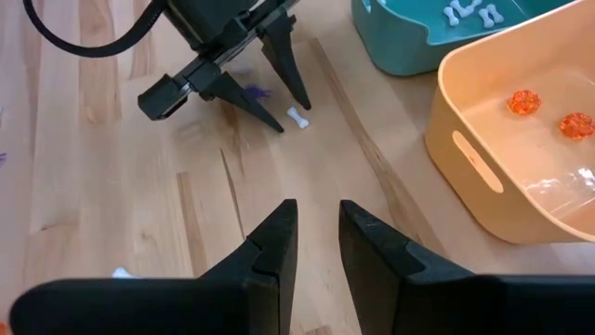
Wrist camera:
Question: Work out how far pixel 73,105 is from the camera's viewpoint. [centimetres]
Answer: Depth: 31.3 centimetres.

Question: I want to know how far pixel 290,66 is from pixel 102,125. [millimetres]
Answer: About 198 millimetres.

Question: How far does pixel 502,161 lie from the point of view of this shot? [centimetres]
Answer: About 25.2 centimetres.

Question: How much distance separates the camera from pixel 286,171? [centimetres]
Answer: Maybe 26.5 centimetres.

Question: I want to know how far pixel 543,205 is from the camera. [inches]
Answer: That's 9.2 inches.

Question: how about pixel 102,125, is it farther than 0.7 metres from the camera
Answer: nope

